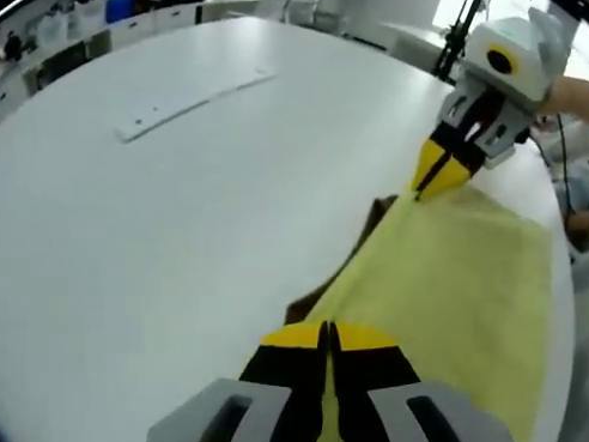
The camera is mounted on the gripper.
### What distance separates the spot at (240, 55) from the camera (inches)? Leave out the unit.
17.5

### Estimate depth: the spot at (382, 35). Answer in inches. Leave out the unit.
134.1

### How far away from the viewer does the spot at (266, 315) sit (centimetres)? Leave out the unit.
15.3

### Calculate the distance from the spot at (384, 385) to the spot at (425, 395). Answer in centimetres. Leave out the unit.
1.4

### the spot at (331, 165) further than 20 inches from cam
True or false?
false

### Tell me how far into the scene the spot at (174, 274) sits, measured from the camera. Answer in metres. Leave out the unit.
0.160

